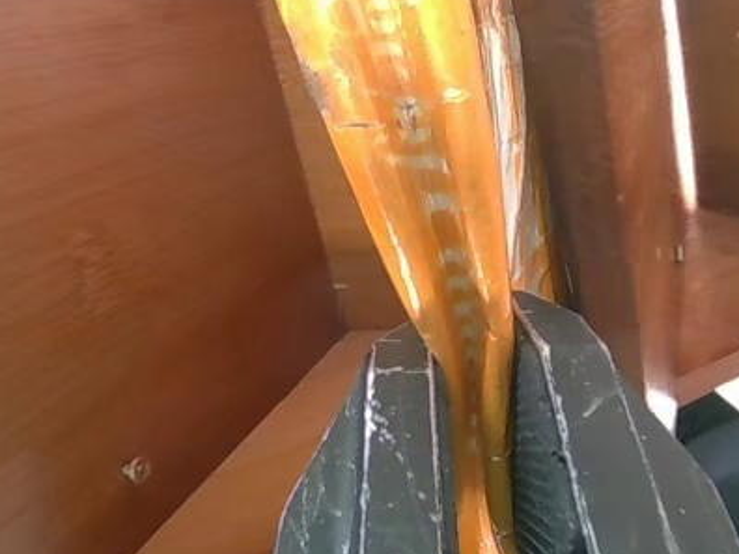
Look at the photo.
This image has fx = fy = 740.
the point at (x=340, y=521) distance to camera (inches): 2.5
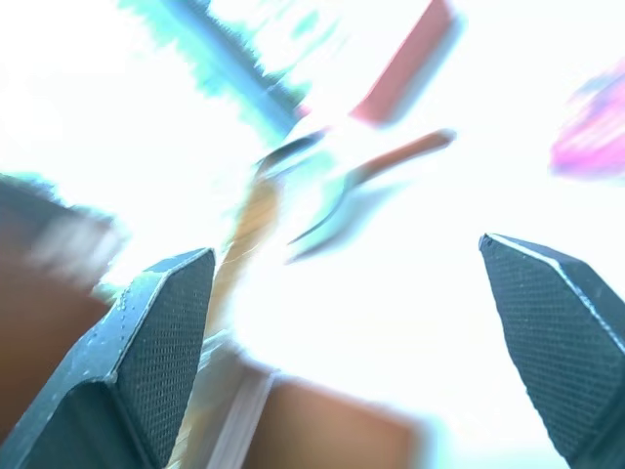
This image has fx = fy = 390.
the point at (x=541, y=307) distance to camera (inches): 3.0
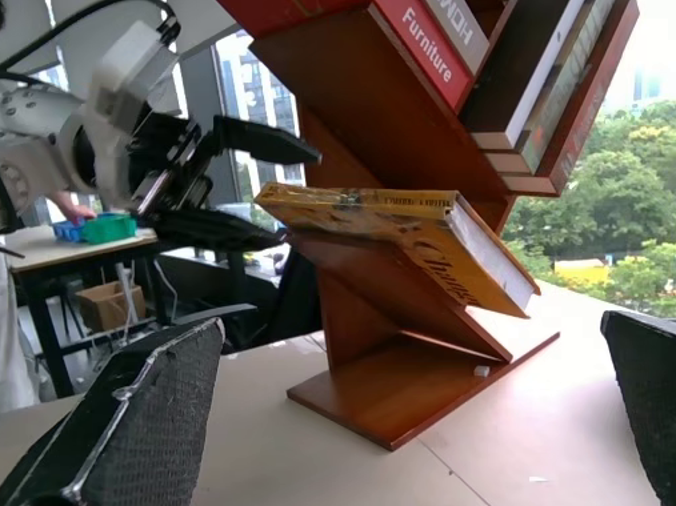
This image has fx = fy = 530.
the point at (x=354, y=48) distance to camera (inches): 15.8
